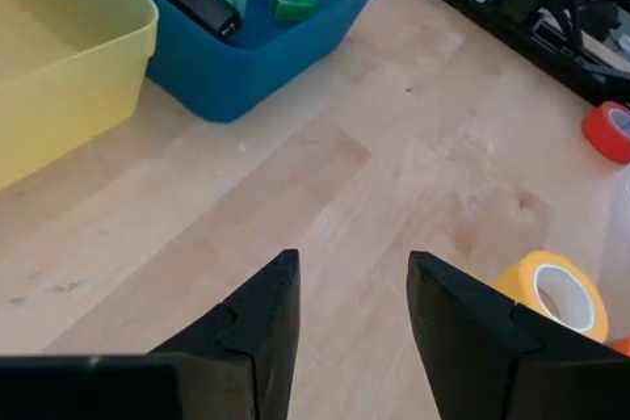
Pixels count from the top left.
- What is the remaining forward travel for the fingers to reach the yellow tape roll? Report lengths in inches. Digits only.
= 5.3
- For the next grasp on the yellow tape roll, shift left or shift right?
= right
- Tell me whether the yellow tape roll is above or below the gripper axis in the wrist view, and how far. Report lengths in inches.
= down by 3.4
